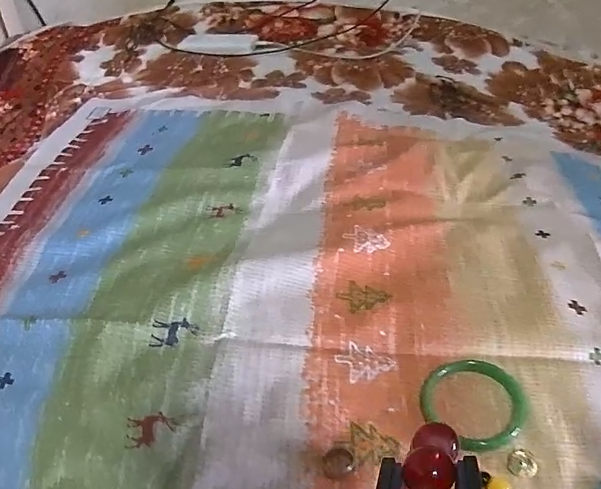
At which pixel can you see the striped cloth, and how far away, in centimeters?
(105, 342), 34.0 centimeters

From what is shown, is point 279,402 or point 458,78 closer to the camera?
point 279,402

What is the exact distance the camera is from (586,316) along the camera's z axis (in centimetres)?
36.9

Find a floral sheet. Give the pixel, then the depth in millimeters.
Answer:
(343, 44), 855 millimeters

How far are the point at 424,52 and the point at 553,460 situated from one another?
782 millimetres

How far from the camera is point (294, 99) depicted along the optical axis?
0.70 meters

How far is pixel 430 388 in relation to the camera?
1.029ft

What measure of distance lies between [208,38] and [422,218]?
0.62 metres

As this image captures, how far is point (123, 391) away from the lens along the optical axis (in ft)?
1.00

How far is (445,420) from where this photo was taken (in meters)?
0.29

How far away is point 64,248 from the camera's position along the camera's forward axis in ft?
1.41

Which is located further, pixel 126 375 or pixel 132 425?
pixel 126 375

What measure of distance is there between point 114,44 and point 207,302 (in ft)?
2.39

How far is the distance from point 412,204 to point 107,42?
2.419 feet

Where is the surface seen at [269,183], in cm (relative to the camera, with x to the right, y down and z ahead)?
(-3.5, -6.5, 51.5)

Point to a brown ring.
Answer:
(338, 464)

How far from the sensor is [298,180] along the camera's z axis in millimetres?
520

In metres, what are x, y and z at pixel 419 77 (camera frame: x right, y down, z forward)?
(0.186, -0.295, 0.787)

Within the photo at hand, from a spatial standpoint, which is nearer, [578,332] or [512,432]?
[512,432]

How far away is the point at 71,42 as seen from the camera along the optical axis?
0.86 meters
